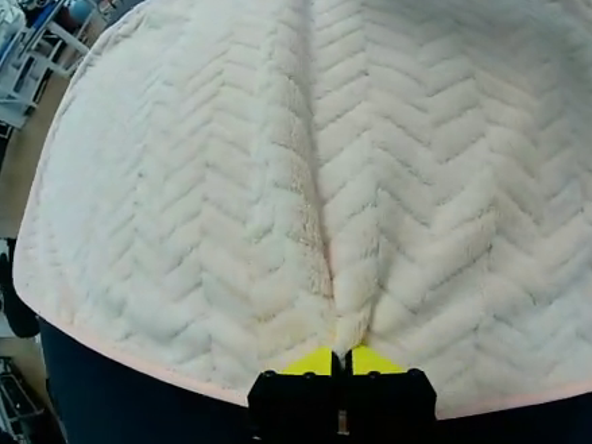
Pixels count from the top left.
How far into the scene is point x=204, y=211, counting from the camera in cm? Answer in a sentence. It's 12.9cm away.
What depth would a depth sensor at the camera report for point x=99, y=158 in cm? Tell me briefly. 16.2cm.
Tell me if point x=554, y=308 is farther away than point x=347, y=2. no
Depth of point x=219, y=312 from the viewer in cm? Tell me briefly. About 12.1cm from the camera.
